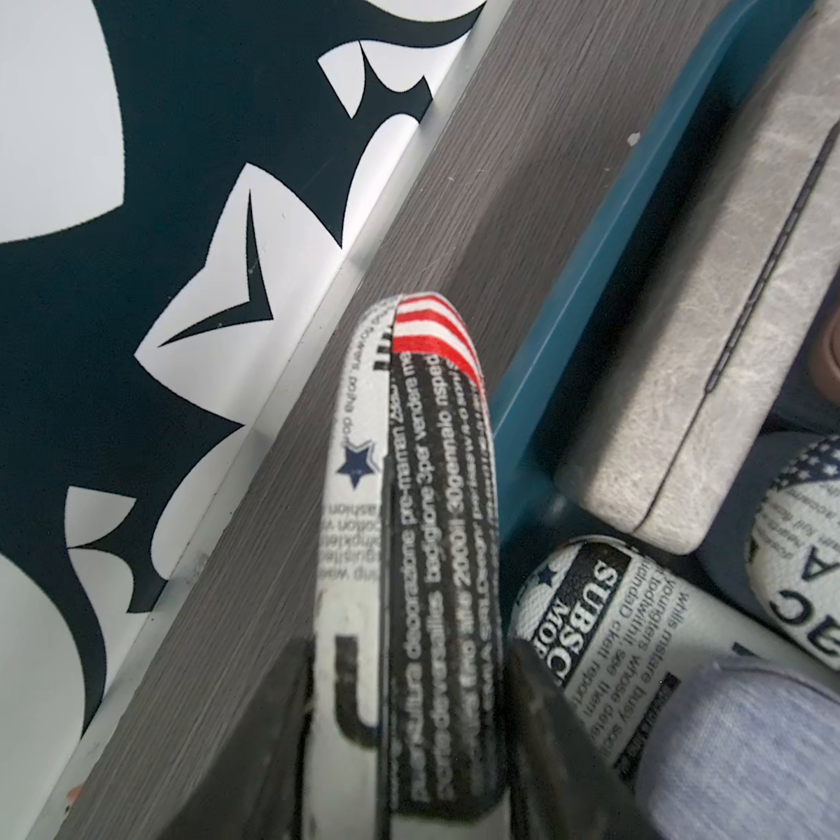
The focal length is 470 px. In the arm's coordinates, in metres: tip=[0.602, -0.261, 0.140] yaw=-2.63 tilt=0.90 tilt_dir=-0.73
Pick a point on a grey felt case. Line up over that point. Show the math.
Grey felt case: at (749, 292)
Spot straight below the gripper: (401, 670)
Offset right in the image ≈ 0.085 m
Offset up in the image ≈ 0.083 m
Image right, in the arm's axes = (cos(yaw), sin(yaw)) = (cos(-2.63), sin(-2.63)) = (-0.872, -0.490)
Image up, in the arm's axes = (-sin(yaw), cos(yaw)) = (0.490, -0.872)
Move = offset right · image right + offset up · image up = 0.085 · (-0.872, -0.490) + 0.083 · (0.490, -0.872) = (-0.033, -0.114) m
New position = tip + move = (0.602, -0.261) + (-0.033, -0.114) = (0.569, -0.375) m
Length of the move = √((-0.033)² + (-0.114)²) = 0.119 m
Lined up before moving (within 0.02 m)? 0.119 ≥ 0.02, so no
